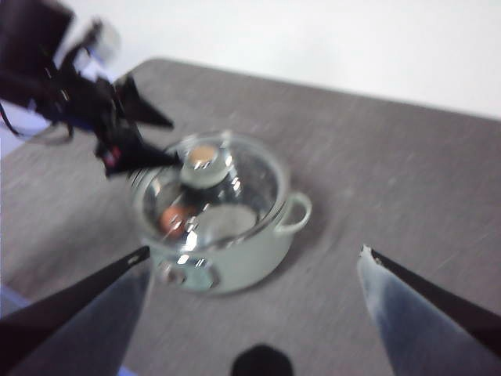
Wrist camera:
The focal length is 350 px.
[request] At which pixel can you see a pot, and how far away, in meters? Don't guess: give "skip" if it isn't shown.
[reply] (236, 266), 0.473 meters
